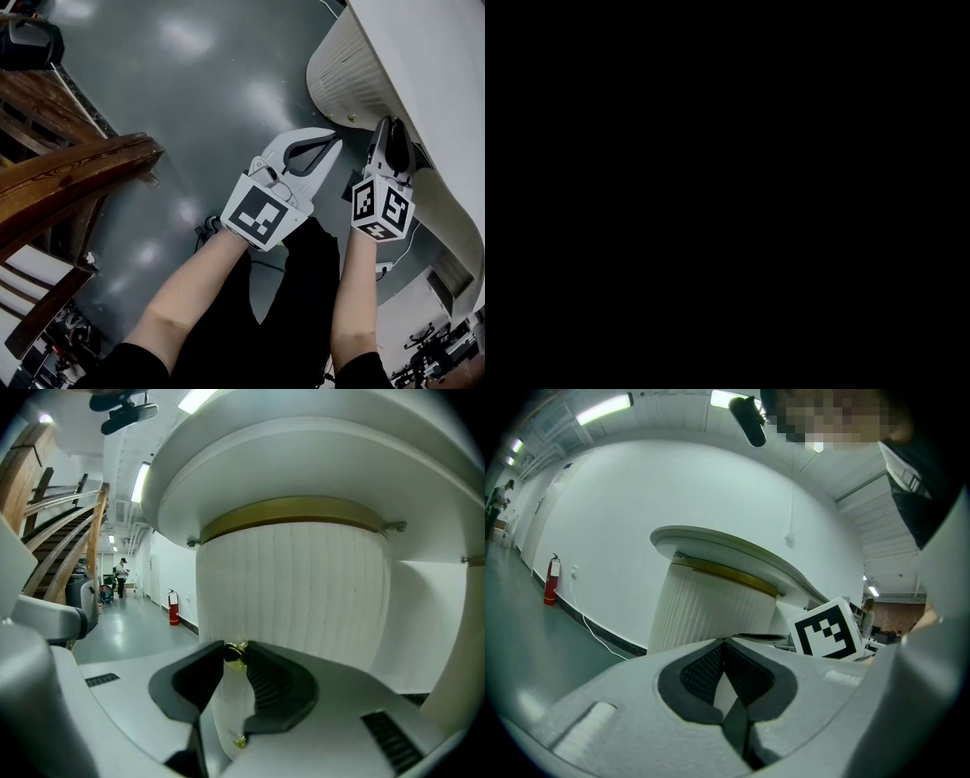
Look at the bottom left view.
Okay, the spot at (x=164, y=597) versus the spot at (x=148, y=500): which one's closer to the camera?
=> The spot at (x=148, y=500).
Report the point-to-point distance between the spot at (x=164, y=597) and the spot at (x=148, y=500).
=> 2.42 metres.
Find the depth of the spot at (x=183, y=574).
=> 1.42 metres.
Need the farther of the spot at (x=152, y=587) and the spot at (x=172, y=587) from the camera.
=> The spot at (x=152, y=587).
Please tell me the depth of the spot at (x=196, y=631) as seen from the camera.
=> 1.32 metres.
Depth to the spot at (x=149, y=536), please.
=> 3.01 metres.
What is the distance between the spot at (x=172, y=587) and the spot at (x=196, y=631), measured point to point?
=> 0.82 metres.
